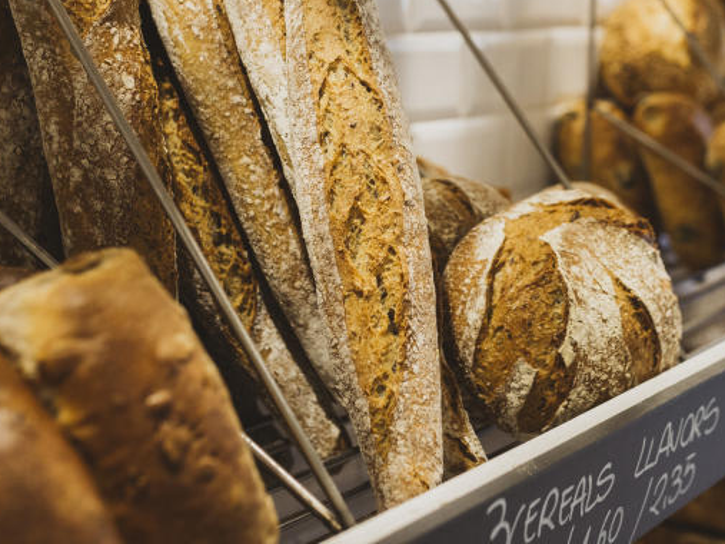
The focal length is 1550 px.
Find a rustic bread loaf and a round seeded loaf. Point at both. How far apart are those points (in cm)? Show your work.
Rustic bread loaf: at (356, 175), depth ≈ 99.5 cm
Round seeded loaf: at (559, 308), depth ≈ 105.1 cm
Offset across the image ≈ 16.2 cm
Depth offset = 105.1 - 99.5 = 5.6 cm
Straight-line distance = √(offset across the image² + depth offset²) = √(16.2² + 5.6²) = 17.1 cm
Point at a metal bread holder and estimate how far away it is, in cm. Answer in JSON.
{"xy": [155, 186], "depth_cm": 89.7}
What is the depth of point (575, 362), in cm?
104.5
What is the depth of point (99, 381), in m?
0.75
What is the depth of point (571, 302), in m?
1.05
